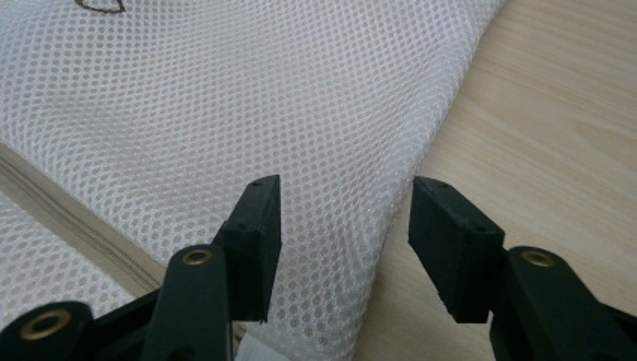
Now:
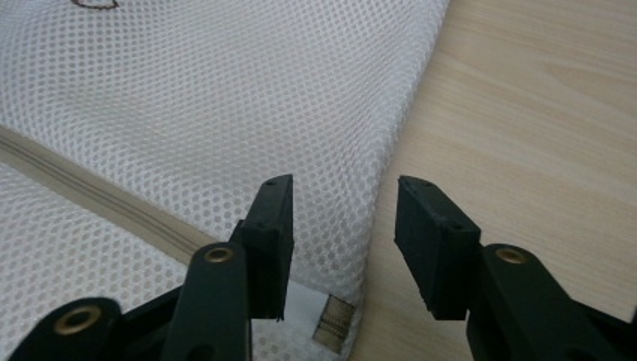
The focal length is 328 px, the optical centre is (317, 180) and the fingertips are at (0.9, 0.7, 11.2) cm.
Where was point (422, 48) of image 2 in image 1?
[450, 83]
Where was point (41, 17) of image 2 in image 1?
[40, 15]
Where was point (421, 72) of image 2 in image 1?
[447, 108]
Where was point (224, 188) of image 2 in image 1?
[212, 211]
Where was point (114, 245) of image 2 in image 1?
[80, 283]
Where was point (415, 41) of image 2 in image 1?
[443, 75]
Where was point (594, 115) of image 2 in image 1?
[625, 185]
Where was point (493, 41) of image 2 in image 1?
[521, 90]
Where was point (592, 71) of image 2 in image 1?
[626, 135]
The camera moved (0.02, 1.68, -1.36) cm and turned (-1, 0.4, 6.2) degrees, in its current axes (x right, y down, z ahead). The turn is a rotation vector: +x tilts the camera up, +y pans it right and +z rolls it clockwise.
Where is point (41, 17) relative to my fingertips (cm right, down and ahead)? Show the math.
Same point in image 1: (40, 15)
Lens distortion: small
Without the rotation = (40, 15) rotated by (1, -0.4, -6.2) degrees = (17, 38)
Shift in x = 17 - 41 = -24 px
Pixels from centre = 17 - 317 = -300 px
Depth = (focal length * move right - pixels from centre * move ahead) / shift = (328 * 0.02 - (-300) * (-1.36)) / (-24) = (6.56 - 408) / (-24) = -401.44 / (-24) = 16.7 cm
Right of the camera ~ -14.2 cm
Down from the camera ~ -8.4 cm
From the fingertips = (right, down, depth) - fingertips = (-14.2, -8.4, 16.7) - (0.9, 0.7, 11.2) = (-15.1, -9.1, 5.5) cm
Between the fingers? no
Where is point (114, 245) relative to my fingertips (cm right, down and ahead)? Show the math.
Same point in image 1: (80, 283)
Lens distortion: small
Without the rotation = (80, 283) rotated by (1, -0.4, -6.2) degrees = (90, 302)
Shift in y = 302 - 245 = 57 px
Pixels from centre = 302 - 180 = 122 px
Depth = (focal length * move down - pixels from centre * move ahead) / shift = (328 * 1.68 - 122 * (-1.36)) / 57 = (551.04 - (-165.92)) / 57 = 716.96 / 57 = 12.6 cm
Right of the camera = (x - centre x) * depth / focal length = (114 - 317) * 12.6 / 328 = -7.8 cm
Down from the camera = (y - centre y) * depth / focal length = (245 - 180) * 12.6 / 328 = 2.5 cm
From the fingertips = (right, down, depth) - fingertips = (-7.8, 2.5, 12.6) - (0.9, 0.7, 11.2) = (-8.7, 1.8, 1.4) cm
Between the fingers? no
